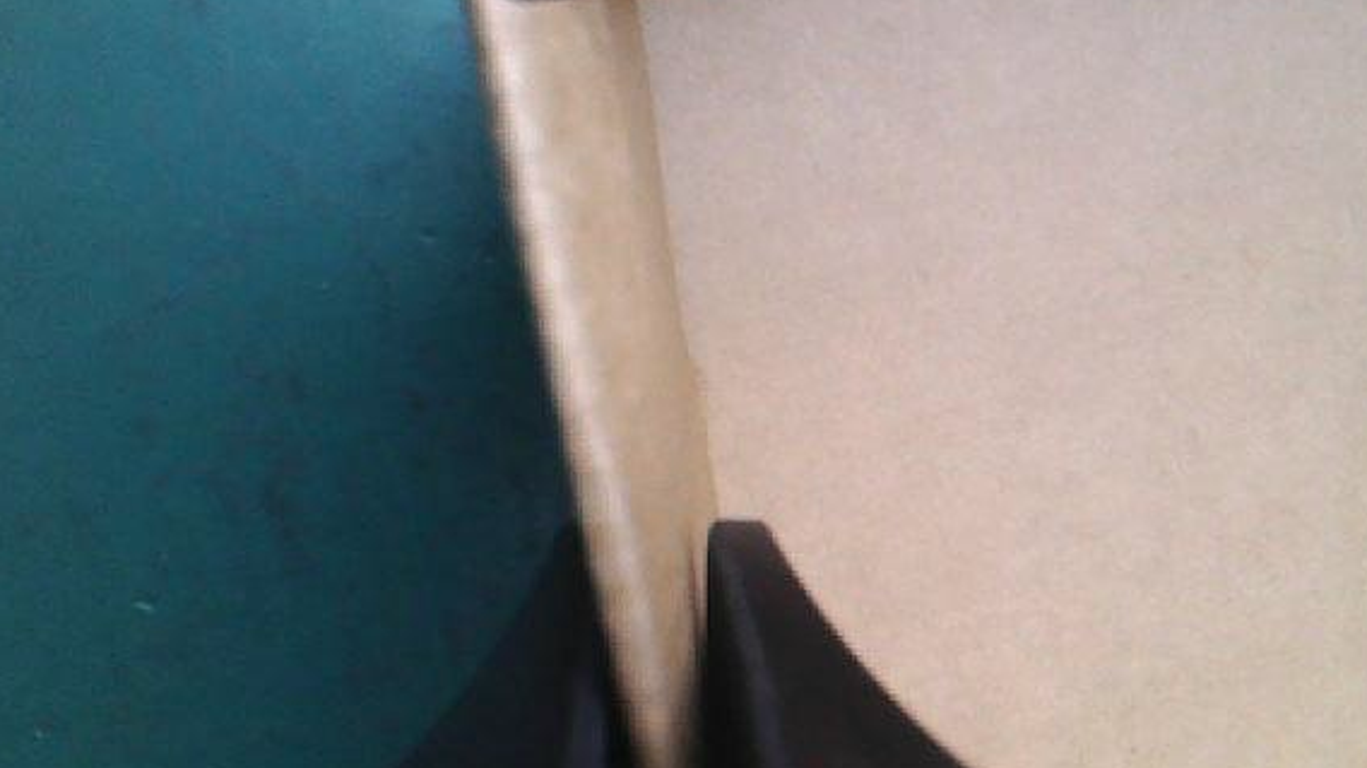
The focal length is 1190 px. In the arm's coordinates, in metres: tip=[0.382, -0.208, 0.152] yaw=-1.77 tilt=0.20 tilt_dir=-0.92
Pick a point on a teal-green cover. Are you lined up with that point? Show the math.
Teal-green cover: at (188, 309)
Going straight down, the gripper lands at: (607, 409)
Gap right in the image: about -0.062 m
Gap up in the image: about 0.019 m
Image right, in the arm's axes = (cos(yaw), sin(yaw)) = (cos(-1.77), sin(-1.77)) = (-0.198, -0.980)
Image up, in the arm's axes = (-sin(yaw), cos(yaw)) = (0.980, -0.198)
Move = gap right * image right + gap up * image up = -0.062 * (-0.198, -0.980) + 0.019 * (0.980, -0.198) = (0.031, 0.057) m
Goal = tip + move = (0.382, -0.208) + (0.031, 0.057) = (0.413, -0.151) m
Distance to move = sqrt(0.031^2 + 0.057^2) = 0.065 m
Lined up (within 0.02 m)? 0.065 >= 0.02, so no
